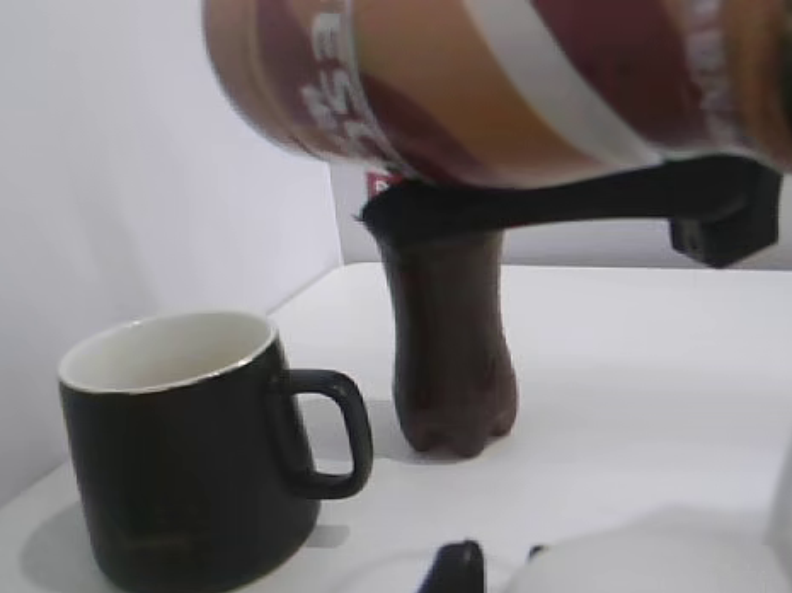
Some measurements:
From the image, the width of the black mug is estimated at 11.0 cm.
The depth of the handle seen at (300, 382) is 33.2 cm.
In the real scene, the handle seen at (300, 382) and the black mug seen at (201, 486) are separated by 5.4 cm, point to point.
